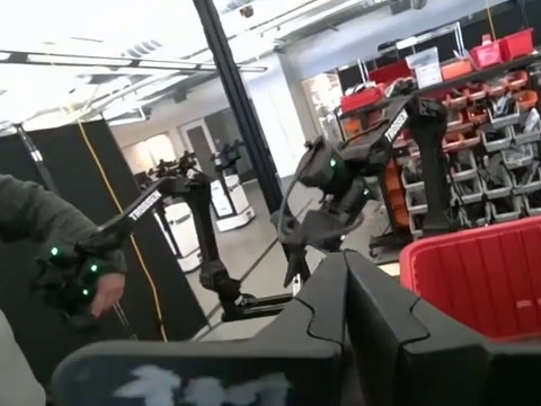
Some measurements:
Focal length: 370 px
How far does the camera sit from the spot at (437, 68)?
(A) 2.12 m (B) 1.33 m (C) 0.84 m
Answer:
A
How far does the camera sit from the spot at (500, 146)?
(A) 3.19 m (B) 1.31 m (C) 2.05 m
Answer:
C
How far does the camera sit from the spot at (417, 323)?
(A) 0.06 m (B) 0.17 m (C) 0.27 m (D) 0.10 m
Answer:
A
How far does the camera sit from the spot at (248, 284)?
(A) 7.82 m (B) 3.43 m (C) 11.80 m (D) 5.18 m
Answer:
B
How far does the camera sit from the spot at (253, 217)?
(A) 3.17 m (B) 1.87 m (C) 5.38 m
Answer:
C
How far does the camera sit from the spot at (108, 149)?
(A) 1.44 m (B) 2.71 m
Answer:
B
